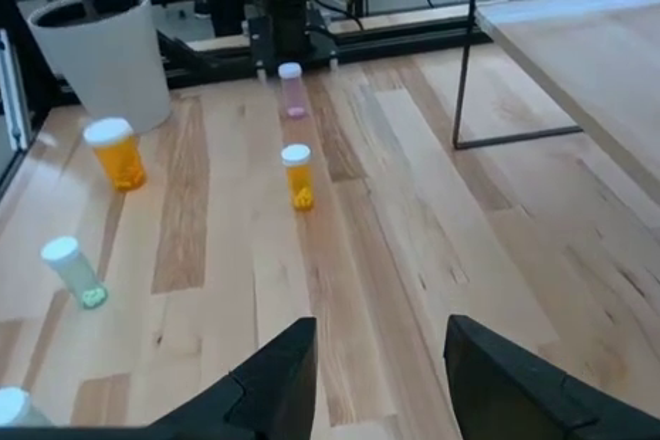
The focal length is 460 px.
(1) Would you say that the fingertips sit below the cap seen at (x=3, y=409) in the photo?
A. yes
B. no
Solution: B
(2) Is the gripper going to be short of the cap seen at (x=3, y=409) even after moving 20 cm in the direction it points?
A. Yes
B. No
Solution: B
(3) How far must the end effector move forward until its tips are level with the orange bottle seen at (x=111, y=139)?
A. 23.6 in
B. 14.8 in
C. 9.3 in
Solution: B
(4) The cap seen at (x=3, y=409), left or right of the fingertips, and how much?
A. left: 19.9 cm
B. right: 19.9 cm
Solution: A
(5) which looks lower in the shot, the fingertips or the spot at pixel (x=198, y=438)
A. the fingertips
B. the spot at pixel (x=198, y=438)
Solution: B
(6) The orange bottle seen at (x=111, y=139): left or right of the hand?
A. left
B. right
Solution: A
